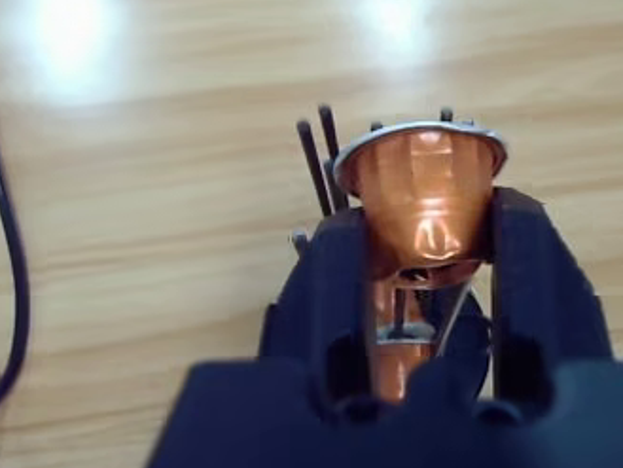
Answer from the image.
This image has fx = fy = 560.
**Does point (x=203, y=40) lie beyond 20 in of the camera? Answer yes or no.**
no

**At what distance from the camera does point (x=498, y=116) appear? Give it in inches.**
Estimated at 15.0 in.

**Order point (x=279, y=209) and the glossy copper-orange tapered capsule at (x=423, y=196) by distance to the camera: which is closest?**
That would be the glossy copper-orange tapered capsule at (x=423, y=196).

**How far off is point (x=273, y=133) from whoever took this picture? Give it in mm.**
It's 397 mm away.

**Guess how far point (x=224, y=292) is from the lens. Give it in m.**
Depth: 0.356 m.

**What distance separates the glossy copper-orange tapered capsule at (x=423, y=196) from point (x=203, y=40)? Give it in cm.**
Straight line: 37.0 cm.

